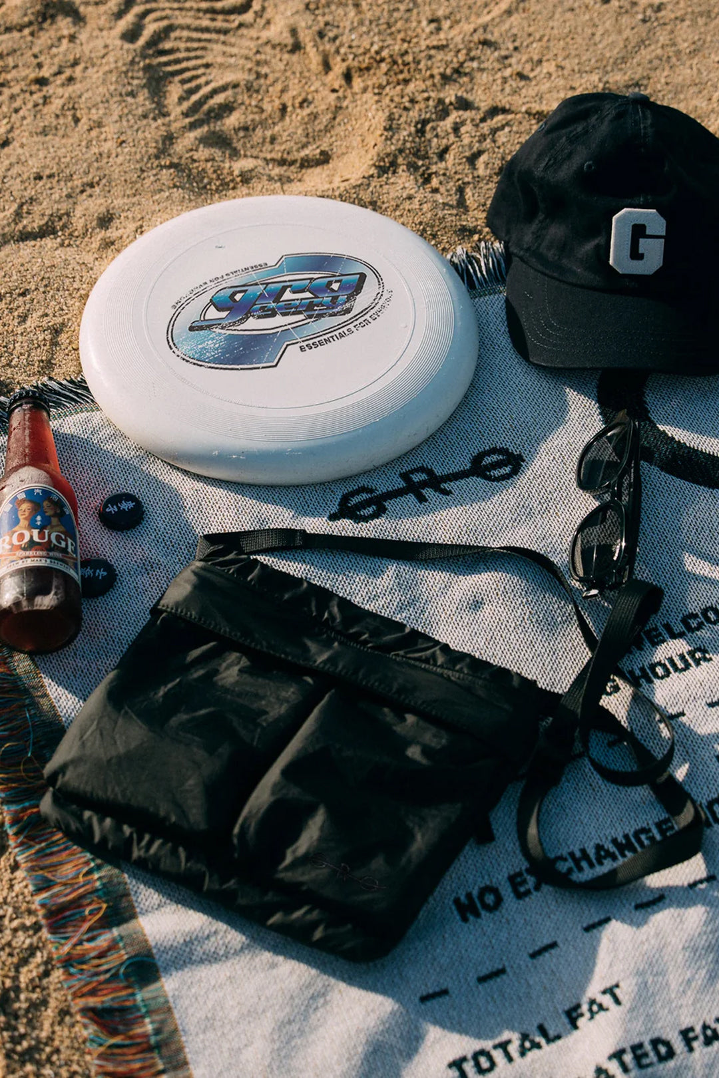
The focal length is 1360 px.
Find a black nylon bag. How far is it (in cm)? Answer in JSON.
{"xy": [291, 754], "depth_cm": 76.2}
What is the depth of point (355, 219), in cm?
103.8
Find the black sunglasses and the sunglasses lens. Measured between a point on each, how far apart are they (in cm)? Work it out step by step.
Black sunglasses: pixel (614, 514), depth ≈ 89.4 cm
Sunglasses lens: pixel (598, 543), depth ≈ 88.2 cm
Gap across the image ≈ 2.3 cm
Depth gap = 89.4 − 88.2 = 1.2 cm
Straight-line distance = √(gap across the image² + depth gap²) = √(2.3² + 1.2²) = 2.6 cm
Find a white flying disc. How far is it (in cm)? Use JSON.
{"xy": [277, 341], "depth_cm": 95.6}
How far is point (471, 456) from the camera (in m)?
0.939
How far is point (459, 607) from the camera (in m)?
0.863
